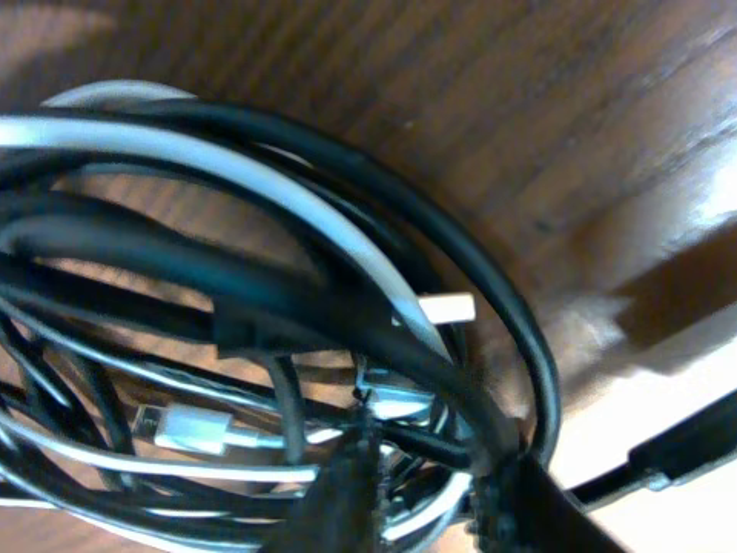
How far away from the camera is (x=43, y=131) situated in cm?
6.9

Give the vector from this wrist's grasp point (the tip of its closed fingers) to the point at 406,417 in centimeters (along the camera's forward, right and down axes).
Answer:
(0.1, -0.1, -0.7)

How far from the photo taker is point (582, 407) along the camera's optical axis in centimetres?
9.4

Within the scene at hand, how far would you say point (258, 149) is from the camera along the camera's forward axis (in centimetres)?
7.7

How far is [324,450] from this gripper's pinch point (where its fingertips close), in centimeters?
2.7

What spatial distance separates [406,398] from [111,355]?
2.56 inches

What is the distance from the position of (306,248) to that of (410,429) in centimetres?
3.9

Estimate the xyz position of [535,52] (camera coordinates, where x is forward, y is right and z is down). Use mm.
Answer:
(65, 23, -30)

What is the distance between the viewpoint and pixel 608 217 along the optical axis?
2.87 inches

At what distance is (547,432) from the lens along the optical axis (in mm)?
89

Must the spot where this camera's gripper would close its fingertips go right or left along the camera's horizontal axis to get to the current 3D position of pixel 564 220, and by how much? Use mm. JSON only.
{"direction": "right", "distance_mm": 22}

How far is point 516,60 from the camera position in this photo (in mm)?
66

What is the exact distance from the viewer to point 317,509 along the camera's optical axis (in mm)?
66

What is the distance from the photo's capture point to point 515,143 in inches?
2.83

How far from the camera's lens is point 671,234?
0.233 feet

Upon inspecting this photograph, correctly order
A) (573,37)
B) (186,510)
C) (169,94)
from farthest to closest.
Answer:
(186,510) → (169,94) → (573,37)

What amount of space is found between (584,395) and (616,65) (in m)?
0.060

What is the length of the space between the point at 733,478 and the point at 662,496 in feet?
0.048

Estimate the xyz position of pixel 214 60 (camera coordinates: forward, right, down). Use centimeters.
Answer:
(8.1, -2.4, -3.4)

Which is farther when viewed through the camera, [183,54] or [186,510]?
[186,510]

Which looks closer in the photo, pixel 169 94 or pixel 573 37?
pixel 573 37

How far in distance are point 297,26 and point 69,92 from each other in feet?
0.140

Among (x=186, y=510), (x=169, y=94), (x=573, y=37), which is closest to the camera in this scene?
(x=573, y=37)

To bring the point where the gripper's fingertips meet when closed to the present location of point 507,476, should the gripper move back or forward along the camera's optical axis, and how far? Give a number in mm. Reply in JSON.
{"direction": "back", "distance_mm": 25}

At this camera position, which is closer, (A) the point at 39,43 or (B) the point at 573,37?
(B) the point at 573,37

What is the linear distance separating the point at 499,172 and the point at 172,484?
4.27 inches

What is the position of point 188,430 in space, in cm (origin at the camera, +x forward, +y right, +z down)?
(12.2, -4.2, 3.7)
